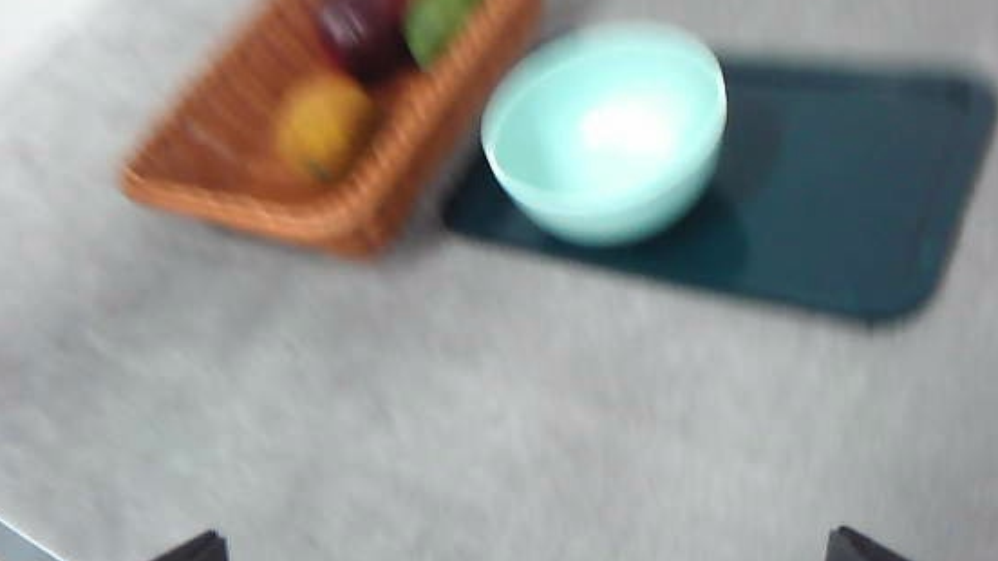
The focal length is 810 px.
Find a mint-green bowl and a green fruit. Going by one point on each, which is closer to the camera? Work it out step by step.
Mint-green bowl: pixel (606, 125), depth: about 44.7 cm
Green fruit: pixel (445, 0), depth: about 49.5 cm
Depths: 44.7 < 49.5
Answer: mint-green bowl
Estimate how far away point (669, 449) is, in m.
0.358
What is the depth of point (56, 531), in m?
0.436
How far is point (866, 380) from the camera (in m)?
0.349
